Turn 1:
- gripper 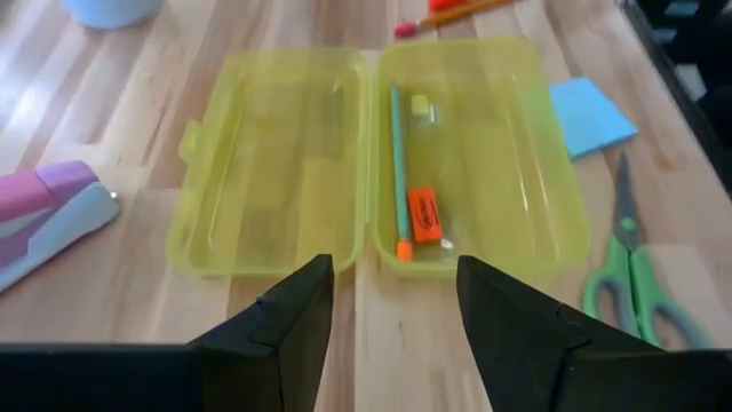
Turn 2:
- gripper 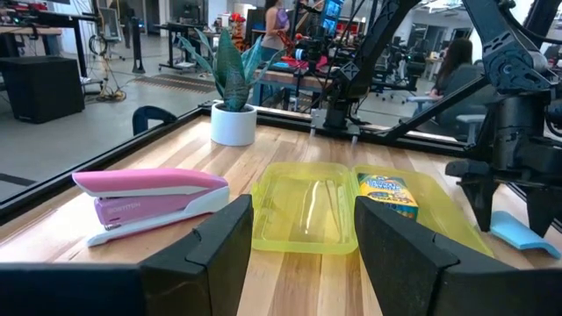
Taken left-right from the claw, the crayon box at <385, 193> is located five inches to the right.
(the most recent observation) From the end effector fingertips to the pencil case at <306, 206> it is thirteen inches.
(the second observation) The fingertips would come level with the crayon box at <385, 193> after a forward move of ten inches.
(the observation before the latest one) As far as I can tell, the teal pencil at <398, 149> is twelve inches from the camera.
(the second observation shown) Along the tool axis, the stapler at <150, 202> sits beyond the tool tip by seven inches.
